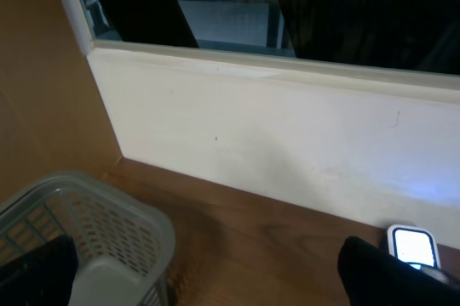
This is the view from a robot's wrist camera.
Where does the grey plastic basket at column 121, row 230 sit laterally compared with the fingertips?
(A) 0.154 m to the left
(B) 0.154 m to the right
A
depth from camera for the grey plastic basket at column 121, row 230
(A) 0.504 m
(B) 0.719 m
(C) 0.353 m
A
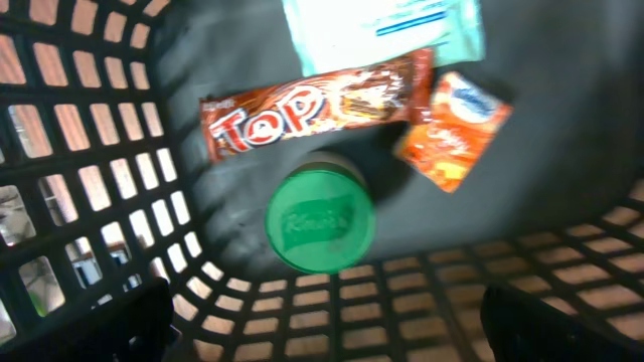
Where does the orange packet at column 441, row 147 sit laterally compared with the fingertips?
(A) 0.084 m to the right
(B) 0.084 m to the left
A
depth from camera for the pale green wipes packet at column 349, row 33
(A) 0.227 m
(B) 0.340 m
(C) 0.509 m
A
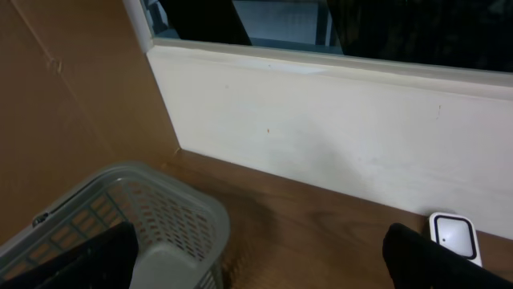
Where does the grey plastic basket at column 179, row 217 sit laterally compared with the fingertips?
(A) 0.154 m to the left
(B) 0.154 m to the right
A
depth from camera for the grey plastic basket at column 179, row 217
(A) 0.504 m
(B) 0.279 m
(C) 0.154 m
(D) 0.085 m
A
